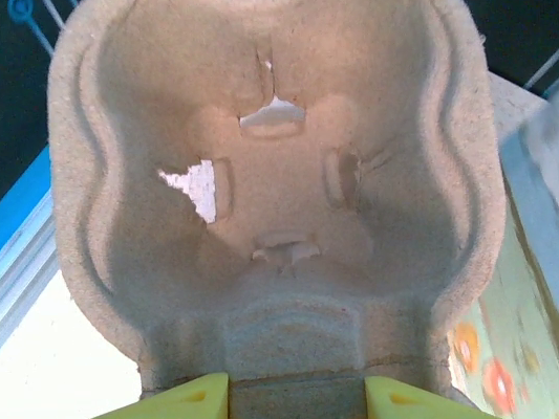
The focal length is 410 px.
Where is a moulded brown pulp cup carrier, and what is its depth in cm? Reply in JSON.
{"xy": [273, 206], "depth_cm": 14.3}
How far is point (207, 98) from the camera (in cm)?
12.8
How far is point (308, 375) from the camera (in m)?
0.093
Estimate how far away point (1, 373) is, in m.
0.281
